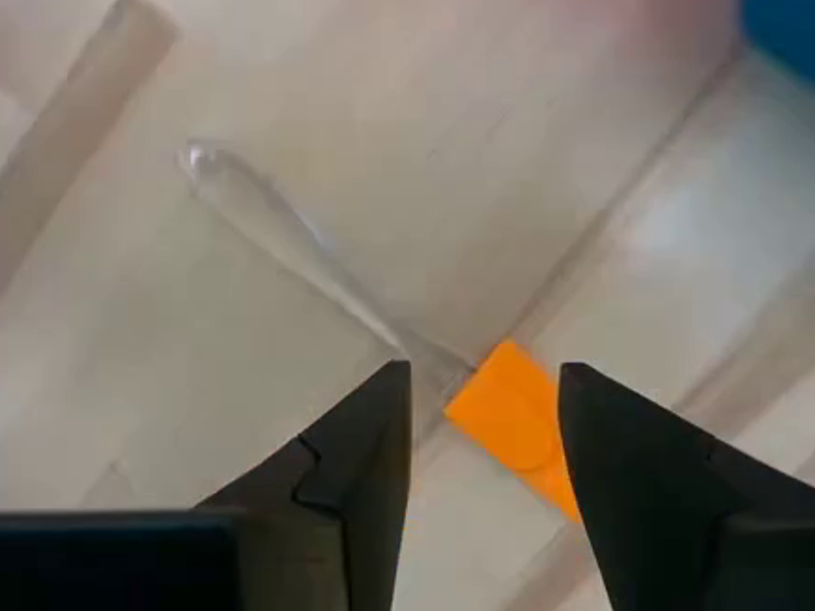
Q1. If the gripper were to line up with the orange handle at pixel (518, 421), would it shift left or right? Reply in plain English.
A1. Should be right.

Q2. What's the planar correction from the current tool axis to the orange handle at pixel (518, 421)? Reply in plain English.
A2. The gripper should go 1.8 centimetres right and 5.3 centimetres down.

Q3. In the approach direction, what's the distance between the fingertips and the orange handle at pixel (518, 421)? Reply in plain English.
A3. Roughly 7.1 centimetres.

